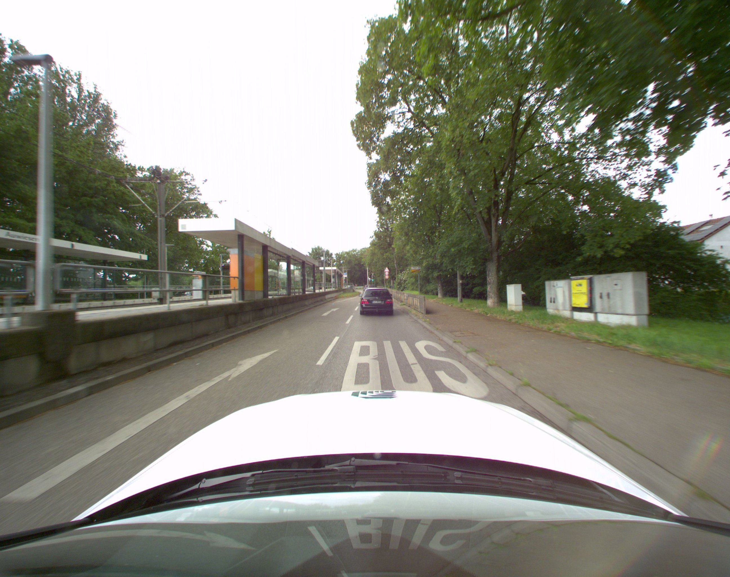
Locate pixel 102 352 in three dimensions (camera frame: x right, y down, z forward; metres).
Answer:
(-4.57, 1.11, 4.66)

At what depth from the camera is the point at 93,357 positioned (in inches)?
178

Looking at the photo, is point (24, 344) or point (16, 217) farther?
point (16, 217)

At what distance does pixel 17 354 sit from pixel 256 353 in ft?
11.4

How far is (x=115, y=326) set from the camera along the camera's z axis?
15.8ft

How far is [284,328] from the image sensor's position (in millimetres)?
10191

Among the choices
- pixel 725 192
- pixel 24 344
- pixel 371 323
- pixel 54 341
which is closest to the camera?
pixel 24 344

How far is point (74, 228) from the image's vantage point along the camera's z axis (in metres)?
21.9

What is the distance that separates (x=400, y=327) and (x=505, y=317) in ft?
12.8

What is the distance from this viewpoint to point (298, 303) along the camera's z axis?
17.3 m

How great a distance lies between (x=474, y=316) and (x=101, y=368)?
36.3 ft

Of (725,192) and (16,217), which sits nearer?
(725,192)

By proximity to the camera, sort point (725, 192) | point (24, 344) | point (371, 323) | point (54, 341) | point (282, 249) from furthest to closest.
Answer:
point (282, 249), point (371, 323), point (725, 192), point (54, 341), point (24, 344)

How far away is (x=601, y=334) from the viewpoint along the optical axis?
20.2ft

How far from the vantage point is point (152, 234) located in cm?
4031

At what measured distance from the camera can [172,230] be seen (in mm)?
37741

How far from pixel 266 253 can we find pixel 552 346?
11167mm

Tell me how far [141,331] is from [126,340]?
26 cm

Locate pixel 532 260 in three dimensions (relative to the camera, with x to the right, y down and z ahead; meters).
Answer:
(9.18, -1.45, 15.39)

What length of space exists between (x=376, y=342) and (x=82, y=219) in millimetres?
29782

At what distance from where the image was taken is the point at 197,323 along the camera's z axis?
7.32 metres

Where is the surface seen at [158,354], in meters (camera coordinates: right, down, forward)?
(-4.38, 1.37, 5.67)

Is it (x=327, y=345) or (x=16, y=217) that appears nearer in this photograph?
(x=327, y=345)
